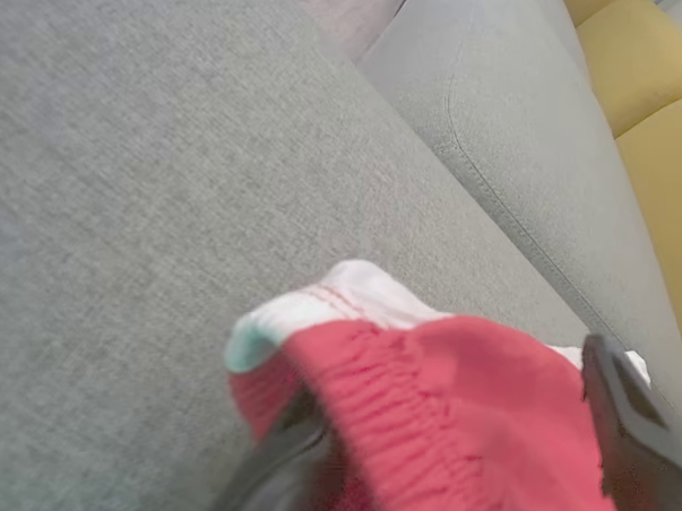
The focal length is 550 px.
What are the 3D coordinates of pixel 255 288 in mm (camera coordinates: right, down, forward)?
(-21, 9, 149)

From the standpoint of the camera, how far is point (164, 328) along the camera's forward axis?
0.414 feet

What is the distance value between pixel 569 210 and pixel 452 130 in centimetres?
15.9

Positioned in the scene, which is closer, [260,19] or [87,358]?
[87,358]

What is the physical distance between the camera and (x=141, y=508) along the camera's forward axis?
103 mm

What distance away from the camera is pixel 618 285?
1.879 ft

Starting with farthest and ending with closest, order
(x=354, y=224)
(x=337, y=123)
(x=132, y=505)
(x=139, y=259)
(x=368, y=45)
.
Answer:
(x=368, y=45), (x=337, y=123), (x=354, y=224), (x=139, y=259), (x=132, y=505)

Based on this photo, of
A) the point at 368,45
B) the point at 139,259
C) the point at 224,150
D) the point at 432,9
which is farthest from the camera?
the point at 368,45

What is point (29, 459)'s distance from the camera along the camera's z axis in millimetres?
97

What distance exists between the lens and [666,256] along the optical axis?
0.972 meters

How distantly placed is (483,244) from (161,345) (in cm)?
22.0

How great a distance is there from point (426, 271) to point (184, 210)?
0.335 ft

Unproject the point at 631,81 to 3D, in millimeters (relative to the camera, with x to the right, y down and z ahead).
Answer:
(874, -539, 1585)

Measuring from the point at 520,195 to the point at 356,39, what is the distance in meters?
0.965

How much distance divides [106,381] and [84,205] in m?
0.039

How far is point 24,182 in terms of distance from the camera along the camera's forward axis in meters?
0.125

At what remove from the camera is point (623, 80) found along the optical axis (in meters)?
1.640

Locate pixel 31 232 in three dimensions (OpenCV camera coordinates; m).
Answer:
(-0.058, -0.004, 0.120)

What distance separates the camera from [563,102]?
822 mm

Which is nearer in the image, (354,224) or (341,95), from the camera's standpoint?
(354,224)

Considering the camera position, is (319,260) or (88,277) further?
(319,260)

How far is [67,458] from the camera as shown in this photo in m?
0.101

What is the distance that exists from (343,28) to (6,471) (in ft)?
4.411
